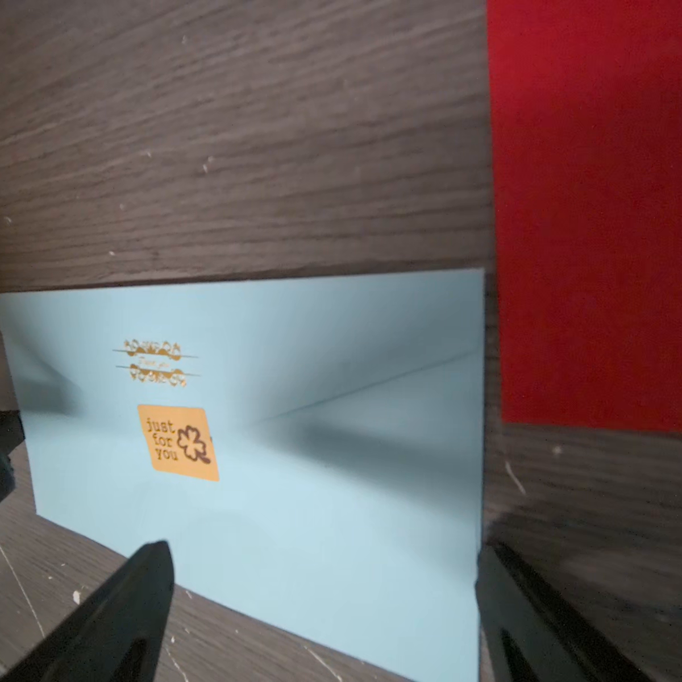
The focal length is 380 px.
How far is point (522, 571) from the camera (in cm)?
8.0
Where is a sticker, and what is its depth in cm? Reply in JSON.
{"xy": [174, 427], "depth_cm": 14.1}
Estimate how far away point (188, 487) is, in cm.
14.5
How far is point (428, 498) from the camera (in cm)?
9.9
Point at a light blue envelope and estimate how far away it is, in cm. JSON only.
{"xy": [329, 370], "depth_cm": 10.5}
